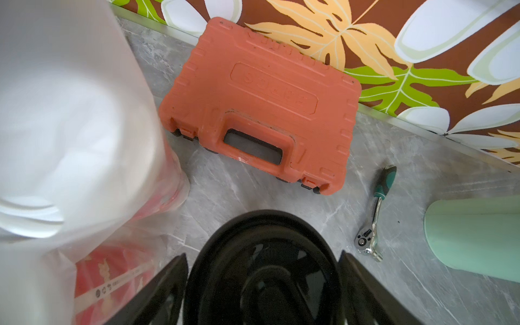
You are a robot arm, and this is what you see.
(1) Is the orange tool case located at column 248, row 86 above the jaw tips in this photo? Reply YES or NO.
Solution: YES.
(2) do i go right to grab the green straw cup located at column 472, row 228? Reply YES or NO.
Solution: YES.
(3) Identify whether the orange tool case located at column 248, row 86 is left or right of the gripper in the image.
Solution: Left, judging by the image.
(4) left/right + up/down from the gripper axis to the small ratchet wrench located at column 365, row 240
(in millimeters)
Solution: In the tool frame, pointing the fingers straight at the small ratchet wrench located at column 365, row 240 calls for a shift of 158 millimeters right and 132 millimeters down.
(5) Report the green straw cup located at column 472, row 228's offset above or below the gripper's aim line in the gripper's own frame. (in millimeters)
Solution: The gripper's vertical error to the green straw cup located at column 472, row 228, expressed in its own frame, is 101 millimeters down.
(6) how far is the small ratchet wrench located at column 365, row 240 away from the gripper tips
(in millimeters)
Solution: 245 millimeters from the fingertips.
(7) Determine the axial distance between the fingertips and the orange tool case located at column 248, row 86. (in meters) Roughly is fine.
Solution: The orange tool case located at column 248, row 86 is 0.22 meters ahead.
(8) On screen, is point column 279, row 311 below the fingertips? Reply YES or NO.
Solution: YES.
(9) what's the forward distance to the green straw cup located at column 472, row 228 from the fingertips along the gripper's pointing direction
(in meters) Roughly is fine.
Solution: Around 0.13 meters to go.
